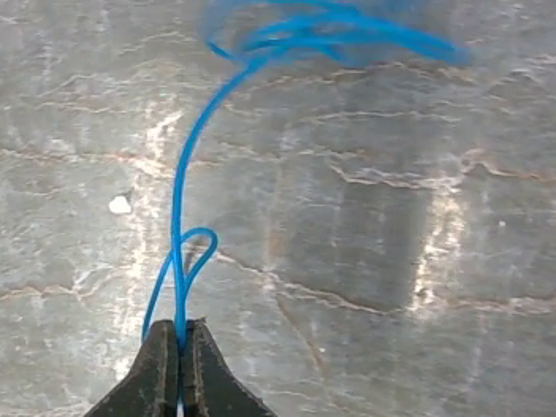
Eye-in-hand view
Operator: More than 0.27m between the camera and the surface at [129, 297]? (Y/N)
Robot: N.
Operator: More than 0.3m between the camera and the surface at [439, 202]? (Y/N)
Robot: N.
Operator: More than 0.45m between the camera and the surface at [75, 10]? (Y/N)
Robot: N.
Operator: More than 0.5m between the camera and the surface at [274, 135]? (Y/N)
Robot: N.
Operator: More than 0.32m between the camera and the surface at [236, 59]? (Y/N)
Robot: N.
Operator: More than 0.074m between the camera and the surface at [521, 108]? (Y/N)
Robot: Y.
